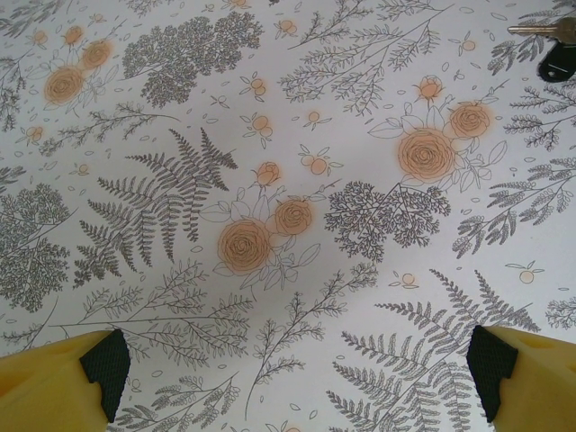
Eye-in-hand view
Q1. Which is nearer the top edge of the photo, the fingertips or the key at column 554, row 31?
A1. the key at column 554, row 31

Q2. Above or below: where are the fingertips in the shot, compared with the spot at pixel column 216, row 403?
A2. above

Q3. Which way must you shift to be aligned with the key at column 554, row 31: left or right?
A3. right

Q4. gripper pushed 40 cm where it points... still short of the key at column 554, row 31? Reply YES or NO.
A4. NO

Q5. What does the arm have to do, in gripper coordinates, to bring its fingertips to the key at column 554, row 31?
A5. right: 19.6 cm, up: 8.3 cm and forward: 22.8 cm

